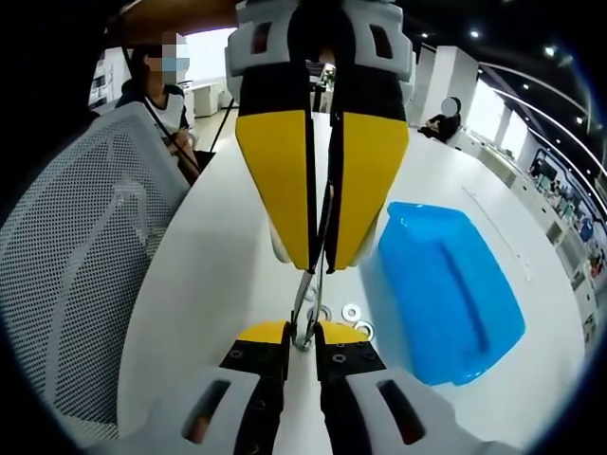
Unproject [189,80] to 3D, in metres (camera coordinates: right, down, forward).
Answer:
(-2.470, -3.220, 2.792)

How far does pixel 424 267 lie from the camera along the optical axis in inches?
4.94

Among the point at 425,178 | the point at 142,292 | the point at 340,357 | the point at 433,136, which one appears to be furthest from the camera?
the point at 433,136

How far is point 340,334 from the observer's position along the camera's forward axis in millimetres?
89

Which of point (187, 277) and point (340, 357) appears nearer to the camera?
point (340, 357)

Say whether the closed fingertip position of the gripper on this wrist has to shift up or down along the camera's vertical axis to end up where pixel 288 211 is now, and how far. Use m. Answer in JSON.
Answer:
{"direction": "up", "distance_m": 0.067}

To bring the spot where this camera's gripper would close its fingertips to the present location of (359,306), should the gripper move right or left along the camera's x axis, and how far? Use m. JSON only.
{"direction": "right", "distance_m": 0.042}

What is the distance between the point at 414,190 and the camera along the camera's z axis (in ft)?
1.04

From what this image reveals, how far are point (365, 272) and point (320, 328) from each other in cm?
9.9

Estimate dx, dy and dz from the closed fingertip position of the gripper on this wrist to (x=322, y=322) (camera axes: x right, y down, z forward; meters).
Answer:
(0.006, -0.011, -0.022)

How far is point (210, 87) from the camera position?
272.1cm

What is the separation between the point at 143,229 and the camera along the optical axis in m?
0.18

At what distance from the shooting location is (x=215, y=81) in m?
2.97

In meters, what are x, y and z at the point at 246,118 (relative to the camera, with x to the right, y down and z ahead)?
(-0.017, -0.033, 0.049)

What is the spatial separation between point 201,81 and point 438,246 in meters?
4.77

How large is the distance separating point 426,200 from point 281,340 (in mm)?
325

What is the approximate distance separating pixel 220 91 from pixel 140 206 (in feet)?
14.87

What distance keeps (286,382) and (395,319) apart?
10.1 cm

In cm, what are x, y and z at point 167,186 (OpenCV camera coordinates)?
(-18.6, -6.1, 21.9)

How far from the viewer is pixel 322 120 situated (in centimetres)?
57.1

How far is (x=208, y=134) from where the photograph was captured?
2.41m

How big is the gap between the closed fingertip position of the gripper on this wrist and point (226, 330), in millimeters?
64

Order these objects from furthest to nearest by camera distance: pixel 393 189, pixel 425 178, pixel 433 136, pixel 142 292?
pixel 433 136 → pixel 425 178 → pixel 393 189 → pixel 142 292

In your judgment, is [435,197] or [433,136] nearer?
[435,197]

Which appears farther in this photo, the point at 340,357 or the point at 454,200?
the point at 454,200

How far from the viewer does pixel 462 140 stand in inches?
90.25

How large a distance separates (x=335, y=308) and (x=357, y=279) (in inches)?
1.46
